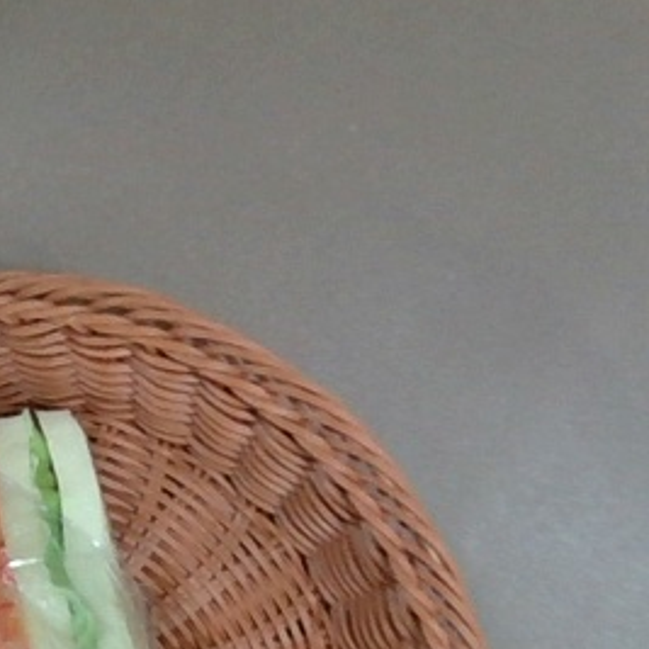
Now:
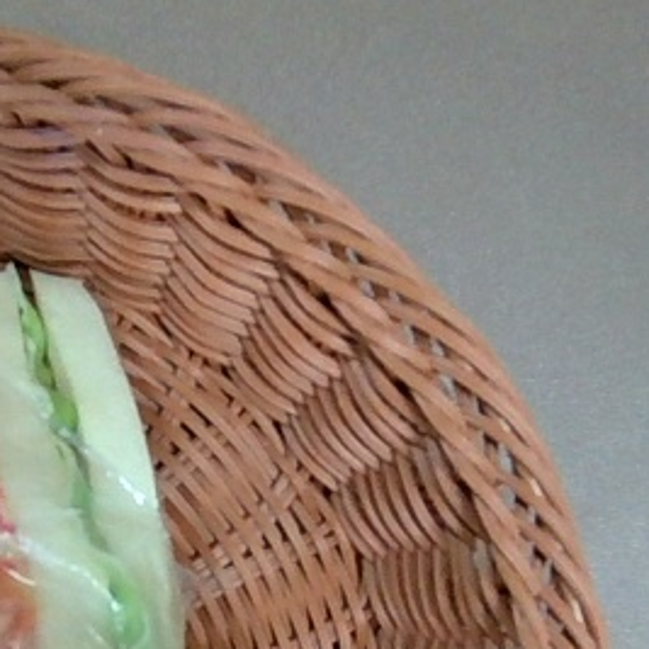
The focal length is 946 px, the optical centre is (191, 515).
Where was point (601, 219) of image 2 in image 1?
[421, 298]
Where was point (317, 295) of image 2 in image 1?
[222, 387]
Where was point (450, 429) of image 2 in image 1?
[323, 454]
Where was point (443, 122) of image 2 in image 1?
[300, 258]
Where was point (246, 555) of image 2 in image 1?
[224, 569]
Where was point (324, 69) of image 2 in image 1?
[214, 240]
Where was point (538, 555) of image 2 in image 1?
[402, 524]
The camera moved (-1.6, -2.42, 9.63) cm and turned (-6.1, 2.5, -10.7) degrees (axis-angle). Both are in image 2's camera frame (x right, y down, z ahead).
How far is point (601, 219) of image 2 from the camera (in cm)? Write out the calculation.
In image 1: (421, 298)
Lens distortion: small
Corrected for the turn = (421, 298) rotated by (6.1, -2.5, 10.7) degrees = (430, 237)
Disparity in x = 430 - 601 = -171 px
Pixels from centre = 430 - 191 = 239 px
Depth = (focal length · move right - pixels from centre · move ahead) / disparity = (946 · (-1.6) - 239 · 9.63) / (-171) = (-1513.6 - 2301.57) / (-171) = -3815.17 / (-171) = 22.3 cm
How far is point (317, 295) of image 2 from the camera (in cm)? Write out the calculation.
In image 1: (222, 387)
Lens distortion: small
Corrected for the turn = (222, 387) rotated by (6.1, -2.5, 10.7) degrees = (214, 288)
Disparity in x = 214 - 317 = -103 px
Pixels from centre = 214 - 191 = 23 px
Depth = (focal length · move right - pixels from centre · move ahead) / disparity = (946 · (-1.6) - 23 · 9.63) / (-103) = (-1513.6 - 221.49) / (-103) = -1735.09 / (-103) = 16.8 cm
